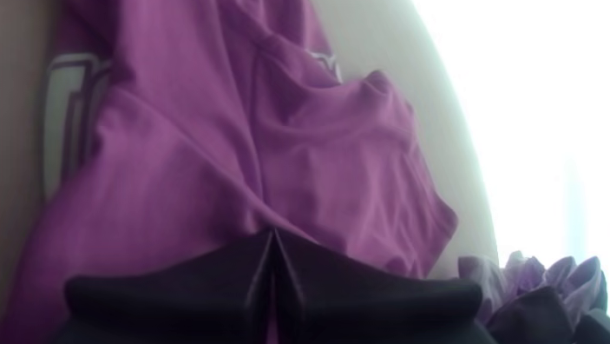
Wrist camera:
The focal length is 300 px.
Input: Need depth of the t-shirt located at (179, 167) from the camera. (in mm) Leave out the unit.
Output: 84
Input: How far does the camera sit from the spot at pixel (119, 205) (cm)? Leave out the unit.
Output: 6.6
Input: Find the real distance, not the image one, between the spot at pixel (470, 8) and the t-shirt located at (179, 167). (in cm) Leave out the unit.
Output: 51.4
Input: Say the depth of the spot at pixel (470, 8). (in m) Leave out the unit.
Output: 0.385
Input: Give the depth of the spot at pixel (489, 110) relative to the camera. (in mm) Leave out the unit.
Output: 437
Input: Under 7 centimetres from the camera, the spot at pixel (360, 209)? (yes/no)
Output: No.
